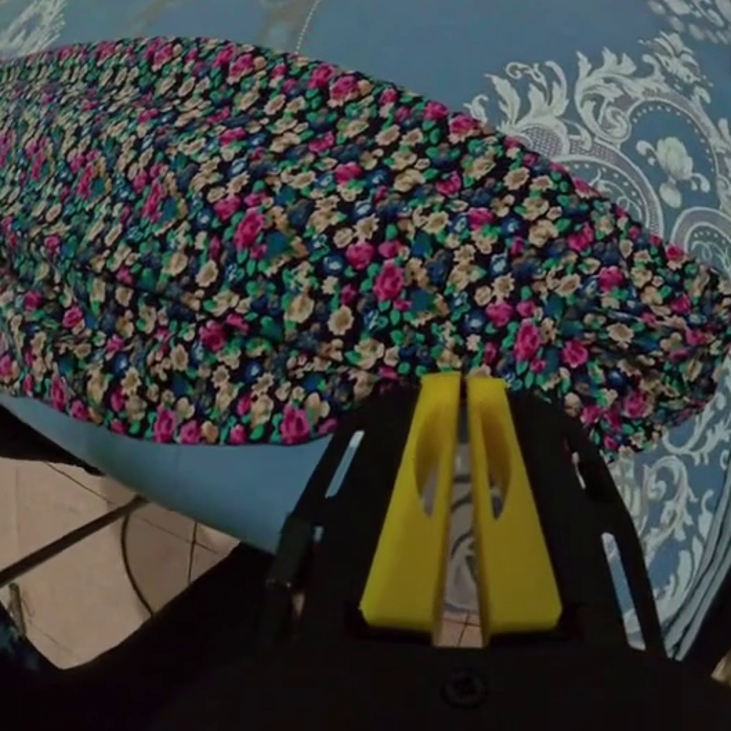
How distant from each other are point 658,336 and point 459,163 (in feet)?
0.58

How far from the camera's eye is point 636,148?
0.779ft

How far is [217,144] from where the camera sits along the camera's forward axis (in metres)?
0.26

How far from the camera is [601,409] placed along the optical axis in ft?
0.72

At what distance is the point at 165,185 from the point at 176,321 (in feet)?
0.35

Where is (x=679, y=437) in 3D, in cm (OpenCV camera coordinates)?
(23.3, 5.3, 22.3)

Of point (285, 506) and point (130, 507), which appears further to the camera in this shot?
point (130, 507)

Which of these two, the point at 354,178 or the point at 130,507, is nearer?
the point at 354,178

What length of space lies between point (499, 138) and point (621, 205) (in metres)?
0.11

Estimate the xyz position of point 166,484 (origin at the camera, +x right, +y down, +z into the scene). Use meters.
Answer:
(-0.153, 0.084, 0.272)

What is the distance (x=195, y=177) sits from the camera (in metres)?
0.26

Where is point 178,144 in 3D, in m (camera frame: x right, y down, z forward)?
(-0.154, -0.169, 0.269)

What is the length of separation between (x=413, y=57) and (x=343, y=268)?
193 millimetres

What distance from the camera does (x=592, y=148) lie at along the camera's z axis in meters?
0.24

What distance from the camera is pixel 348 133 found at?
25.4 cm

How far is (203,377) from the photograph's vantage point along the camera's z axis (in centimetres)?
24.6

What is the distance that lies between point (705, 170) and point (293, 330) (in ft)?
1.21

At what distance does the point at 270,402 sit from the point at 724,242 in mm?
383

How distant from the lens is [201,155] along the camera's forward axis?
0.863ft

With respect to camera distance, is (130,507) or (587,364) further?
(130,507)

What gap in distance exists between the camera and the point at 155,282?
0.26 metres
